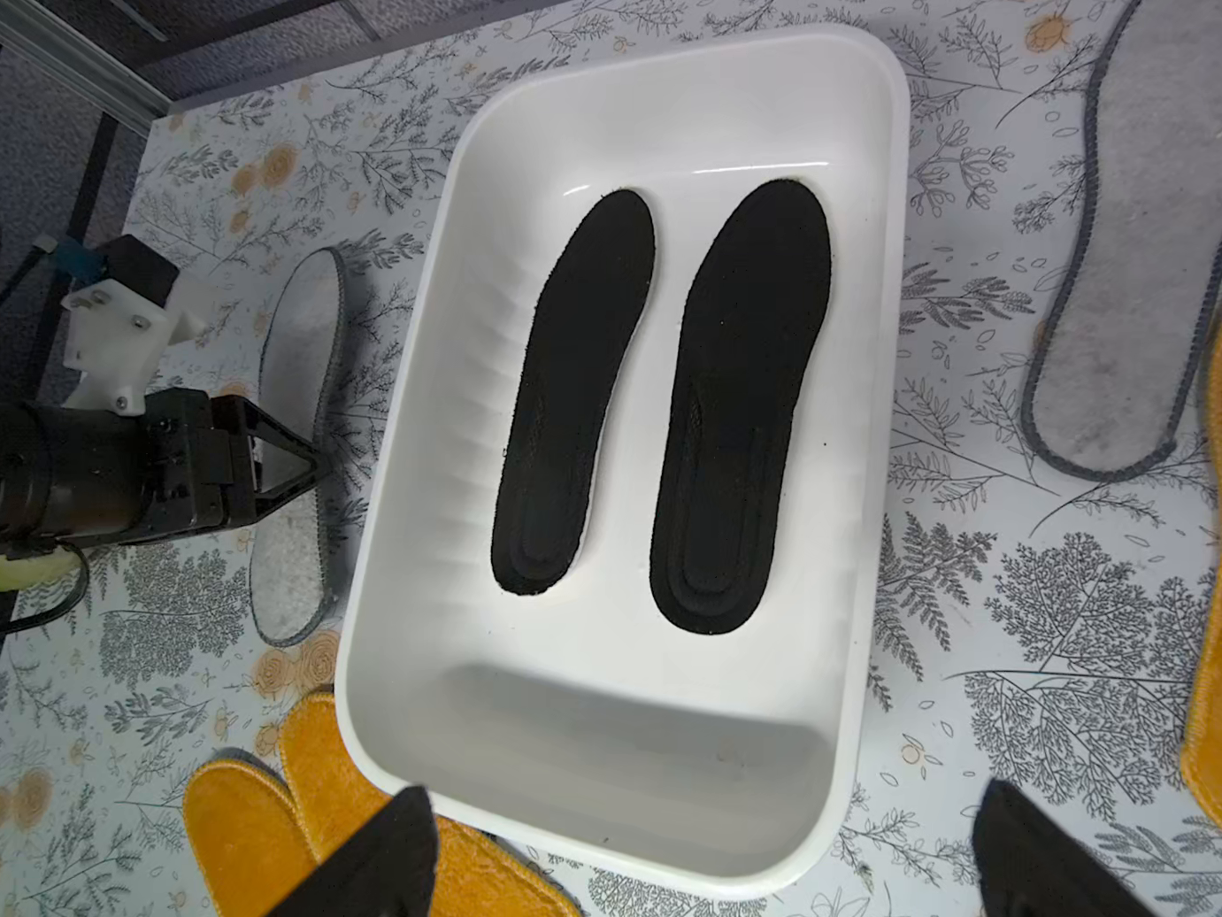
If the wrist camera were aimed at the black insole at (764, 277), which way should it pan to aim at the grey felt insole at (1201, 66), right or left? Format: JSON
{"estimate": "right"}
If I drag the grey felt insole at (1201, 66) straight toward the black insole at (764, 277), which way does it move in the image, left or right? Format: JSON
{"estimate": "left"}
